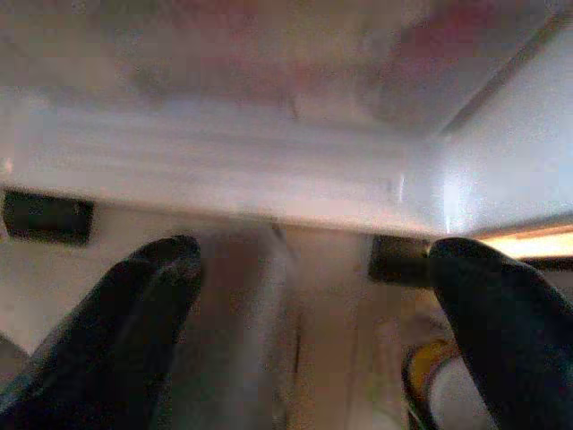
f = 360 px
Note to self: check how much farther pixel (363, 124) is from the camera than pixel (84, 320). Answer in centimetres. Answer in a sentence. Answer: It's 36.4 cm farther away.
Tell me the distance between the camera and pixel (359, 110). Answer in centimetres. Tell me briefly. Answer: Roughly 41.1 cm.
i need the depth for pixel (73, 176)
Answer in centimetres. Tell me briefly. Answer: Around 46.1 cm.
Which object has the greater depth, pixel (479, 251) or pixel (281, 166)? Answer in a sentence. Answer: Pixel (281, 166), it's more distant.
